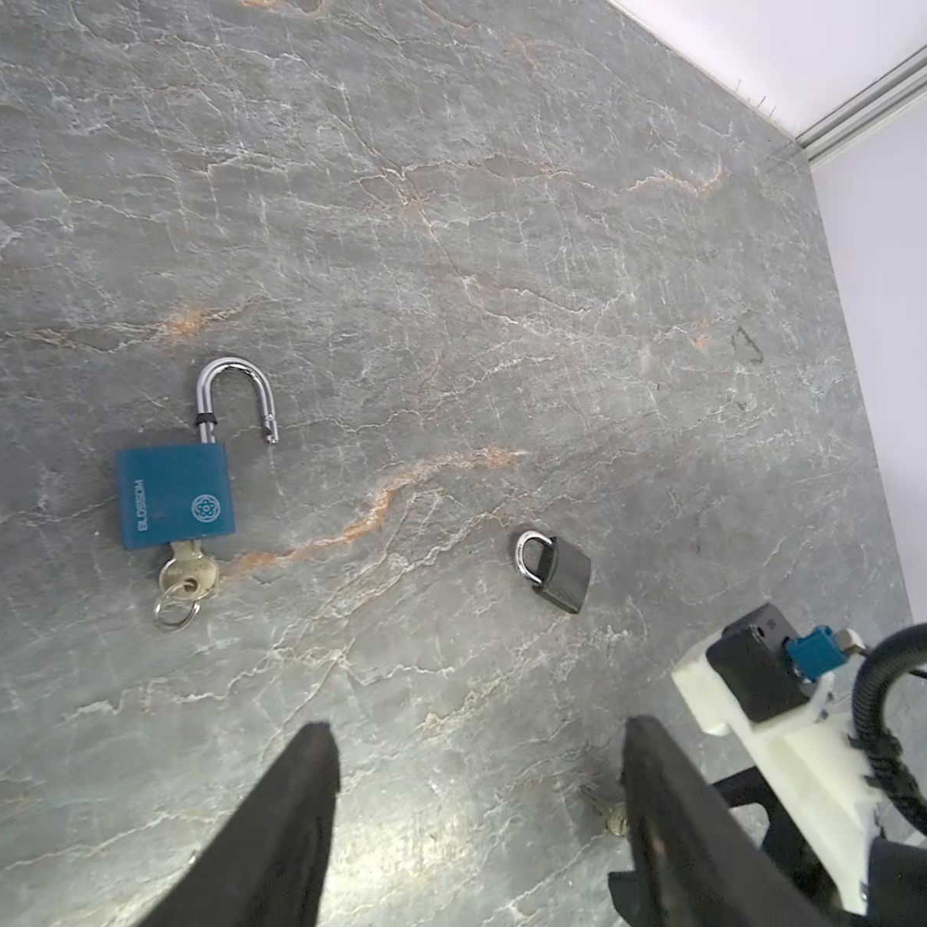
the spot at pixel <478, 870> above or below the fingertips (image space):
below
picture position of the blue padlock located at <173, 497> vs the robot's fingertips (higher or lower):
higher
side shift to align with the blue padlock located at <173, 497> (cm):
11 left
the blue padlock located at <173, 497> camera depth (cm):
20
